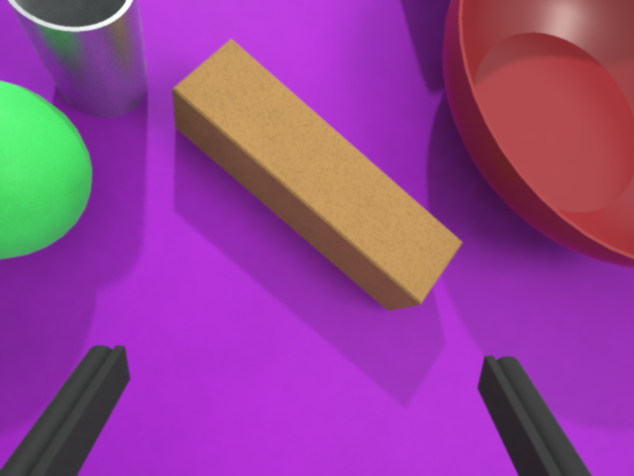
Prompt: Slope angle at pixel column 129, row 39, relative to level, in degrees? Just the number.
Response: 89

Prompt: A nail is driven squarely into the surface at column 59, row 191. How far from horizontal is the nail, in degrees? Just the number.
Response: 27

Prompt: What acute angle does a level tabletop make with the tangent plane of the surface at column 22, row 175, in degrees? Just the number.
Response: 37

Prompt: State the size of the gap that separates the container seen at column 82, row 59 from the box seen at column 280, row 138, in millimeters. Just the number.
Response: 17

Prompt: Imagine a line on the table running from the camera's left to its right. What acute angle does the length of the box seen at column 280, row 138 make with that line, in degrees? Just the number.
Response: 39

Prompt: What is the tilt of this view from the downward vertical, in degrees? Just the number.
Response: 20

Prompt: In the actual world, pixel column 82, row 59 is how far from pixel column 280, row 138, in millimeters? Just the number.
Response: 70

